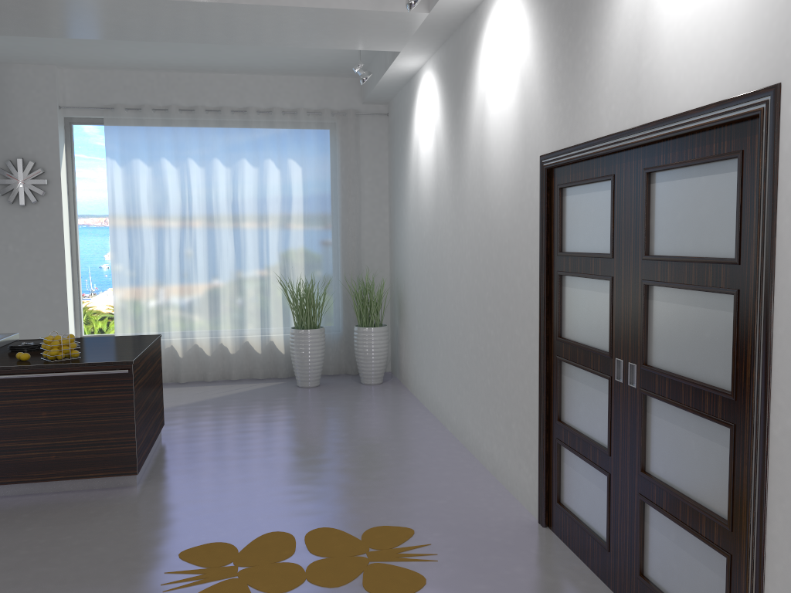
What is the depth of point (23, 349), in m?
4.965
